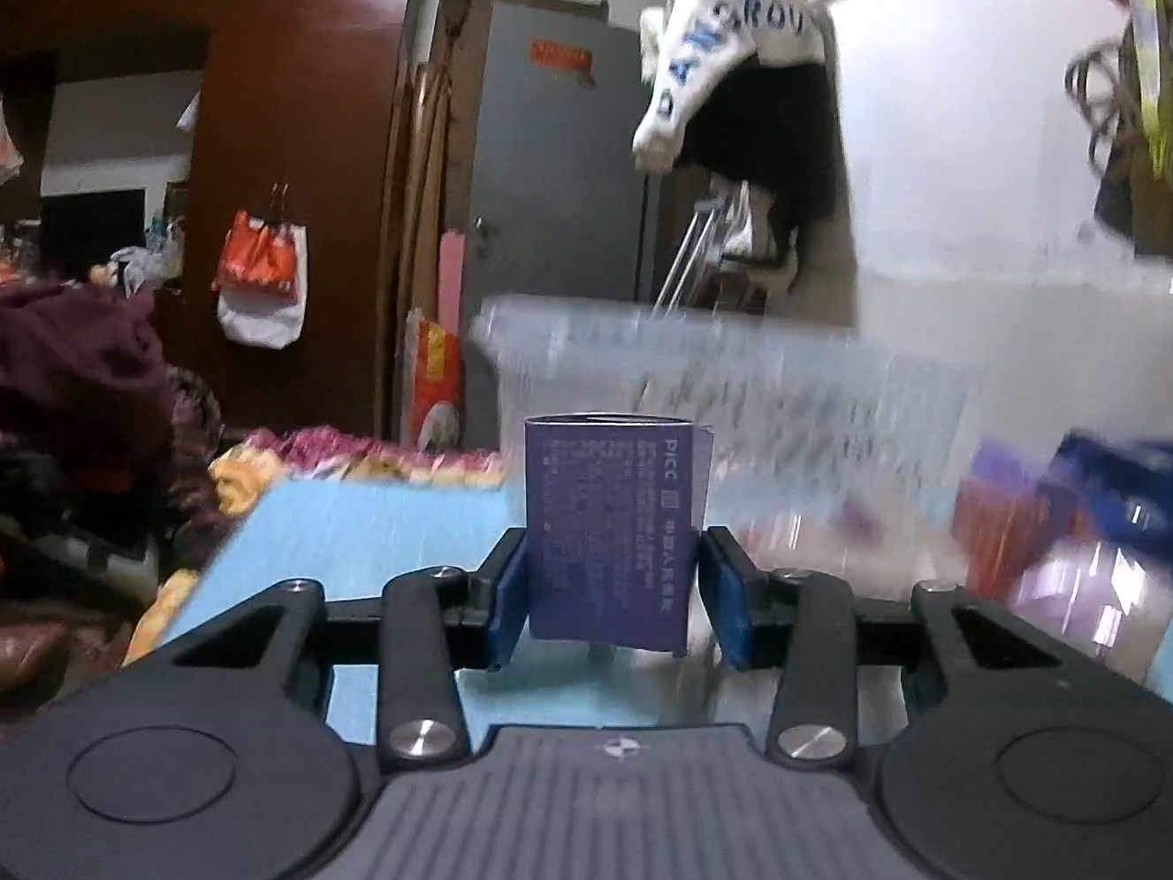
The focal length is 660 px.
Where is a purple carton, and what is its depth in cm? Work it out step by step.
Pixel: (617, 490)
Opposite edges: (527, 521), (697, 539)
Apparent size = √((697 - 527)² + (539 - 521)²) = 171 px
Real size ≈ 3.6 cm
Distance = focal length × real size / apparent size = 660 × 3.6 / 171 = 13.9 cm
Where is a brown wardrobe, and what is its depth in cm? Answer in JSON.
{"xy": [293, 3], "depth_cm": 196.8}
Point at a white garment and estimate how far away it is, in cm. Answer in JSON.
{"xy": [740, 3], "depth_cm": 128.1}
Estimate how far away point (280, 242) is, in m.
2.11
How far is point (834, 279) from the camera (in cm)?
144.4
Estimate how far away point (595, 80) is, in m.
2.66
